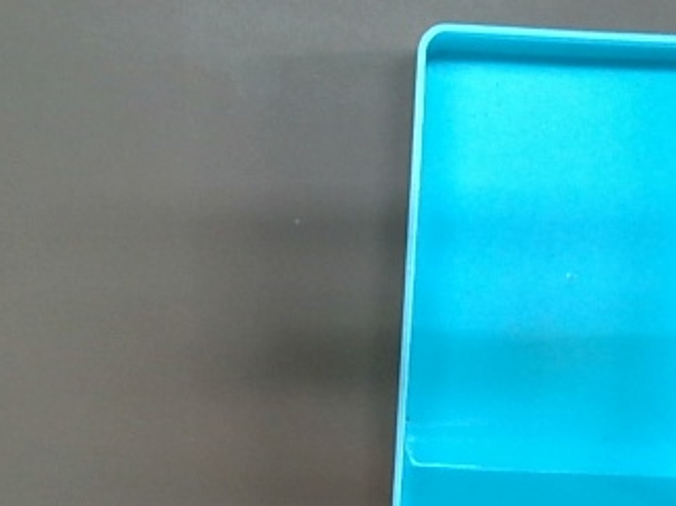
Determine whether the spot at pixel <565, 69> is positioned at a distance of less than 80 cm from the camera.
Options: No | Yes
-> Yes
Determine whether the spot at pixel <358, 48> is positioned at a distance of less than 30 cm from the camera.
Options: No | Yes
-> No
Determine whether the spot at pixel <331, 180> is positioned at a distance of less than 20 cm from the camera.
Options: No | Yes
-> No
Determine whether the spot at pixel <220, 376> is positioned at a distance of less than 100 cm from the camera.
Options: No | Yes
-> Yes
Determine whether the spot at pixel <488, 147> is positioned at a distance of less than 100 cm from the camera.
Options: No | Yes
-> Yes
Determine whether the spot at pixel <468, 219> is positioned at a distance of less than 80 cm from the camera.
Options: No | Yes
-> Yes
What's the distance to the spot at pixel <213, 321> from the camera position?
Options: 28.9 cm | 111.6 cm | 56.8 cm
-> 56.8 cm
